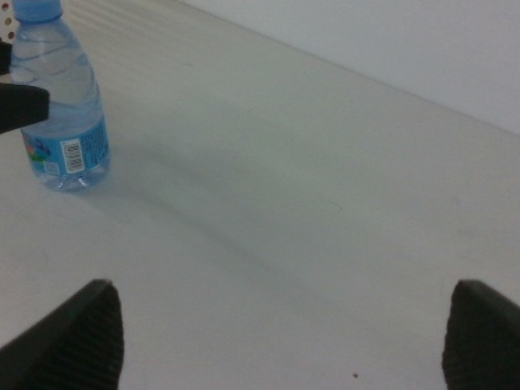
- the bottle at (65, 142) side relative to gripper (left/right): left
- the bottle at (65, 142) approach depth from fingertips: 31.0 cm
